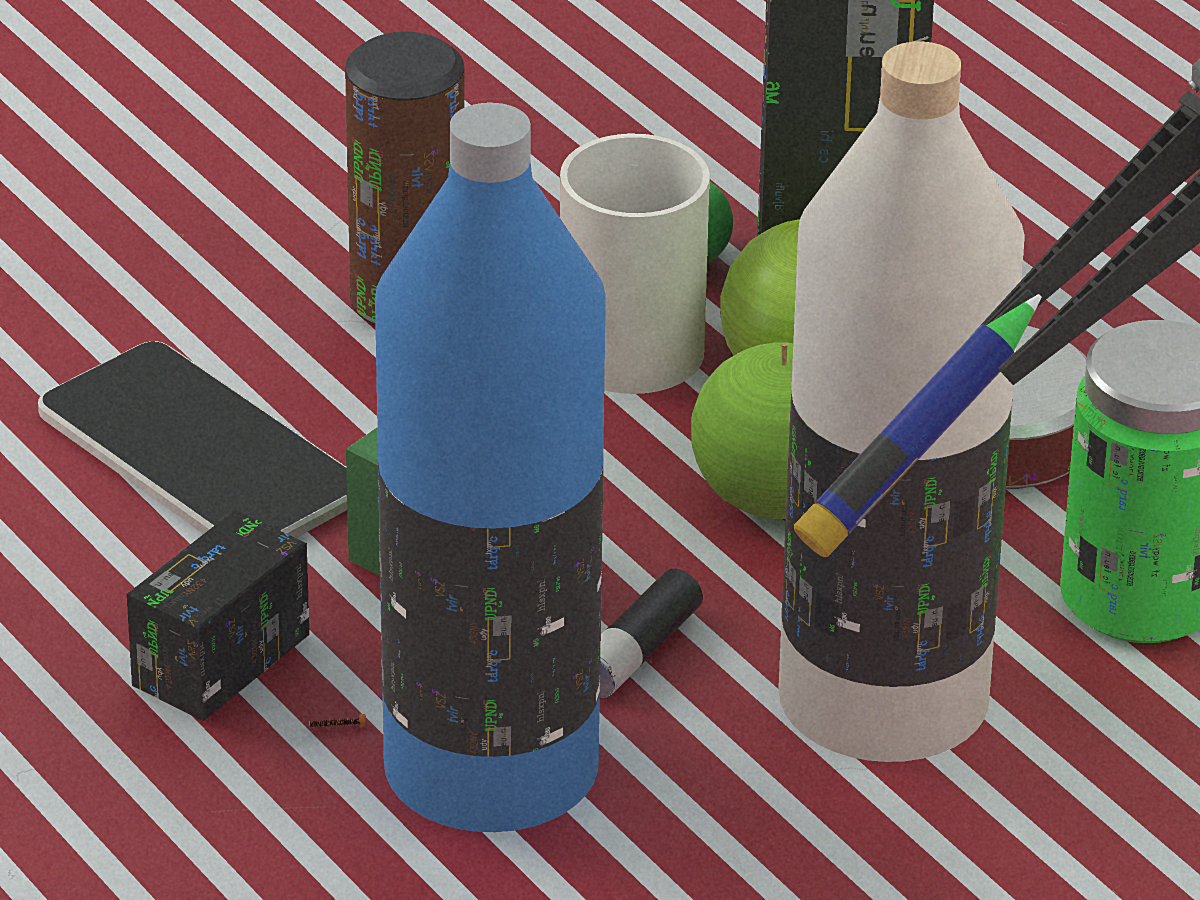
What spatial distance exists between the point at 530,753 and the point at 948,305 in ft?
0.823

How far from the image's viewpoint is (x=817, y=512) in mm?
1803

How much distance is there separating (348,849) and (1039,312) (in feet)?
1.585

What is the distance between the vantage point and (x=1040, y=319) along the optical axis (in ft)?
7.514

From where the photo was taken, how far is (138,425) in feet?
7.229

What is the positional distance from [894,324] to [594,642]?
0.185 metres

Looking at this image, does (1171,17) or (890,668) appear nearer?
(890,668)

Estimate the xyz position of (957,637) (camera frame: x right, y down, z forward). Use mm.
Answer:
(144, 76, 2010)

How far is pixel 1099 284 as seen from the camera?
178.0 centimetres

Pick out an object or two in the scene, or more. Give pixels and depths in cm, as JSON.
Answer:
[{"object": "phone", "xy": [196, 442], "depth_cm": 219.4}, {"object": "can", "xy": [395, 146], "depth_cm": 221.0}]

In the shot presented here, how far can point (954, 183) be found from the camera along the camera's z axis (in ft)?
6.222

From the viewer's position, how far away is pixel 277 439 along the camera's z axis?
219.6 cm

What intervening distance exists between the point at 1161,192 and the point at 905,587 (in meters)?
0.231

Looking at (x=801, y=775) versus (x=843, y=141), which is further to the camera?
(x=843, y=141)

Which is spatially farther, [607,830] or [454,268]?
[607,830]

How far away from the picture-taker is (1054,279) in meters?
1.831

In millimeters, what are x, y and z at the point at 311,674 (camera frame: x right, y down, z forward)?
(-121, 94, 2080)

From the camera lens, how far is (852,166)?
1.909 meters
